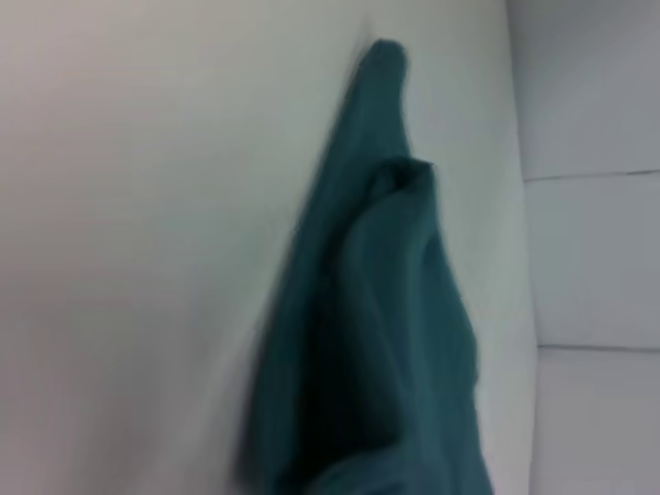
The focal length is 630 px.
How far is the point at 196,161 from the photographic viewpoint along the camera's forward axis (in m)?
0.162

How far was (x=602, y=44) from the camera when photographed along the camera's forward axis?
2.728ft

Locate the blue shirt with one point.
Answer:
(382, 340)

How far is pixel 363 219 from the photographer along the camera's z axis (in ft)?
0.786

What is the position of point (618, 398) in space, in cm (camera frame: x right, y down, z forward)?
(50.5, 25.2, 108.7)

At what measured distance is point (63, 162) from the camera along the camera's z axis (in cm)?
12.1

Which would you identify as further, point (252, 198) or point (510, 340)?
point (510, 340)

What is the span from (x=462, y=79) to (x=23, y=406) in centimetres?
48.1

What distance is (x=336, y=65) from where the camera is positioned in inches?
10.16

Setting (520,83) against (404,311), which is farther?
(520,83)

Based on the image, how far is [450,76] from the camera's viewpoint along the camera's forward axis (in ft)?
1.575

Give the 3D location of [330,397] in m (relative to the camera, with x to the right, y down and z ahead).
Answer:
(0.002, 0.049, 0.210)

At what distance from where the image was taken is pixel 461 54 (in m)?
0.525

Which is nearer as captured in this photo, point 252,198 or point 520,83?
point 252,198

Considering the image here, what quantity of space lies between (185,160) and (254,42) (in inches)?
2.22

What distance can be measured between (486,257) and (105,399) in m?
0.540

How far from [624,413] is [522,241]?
0.362 meters

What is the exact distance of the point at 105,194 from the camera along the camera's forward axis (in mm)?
131
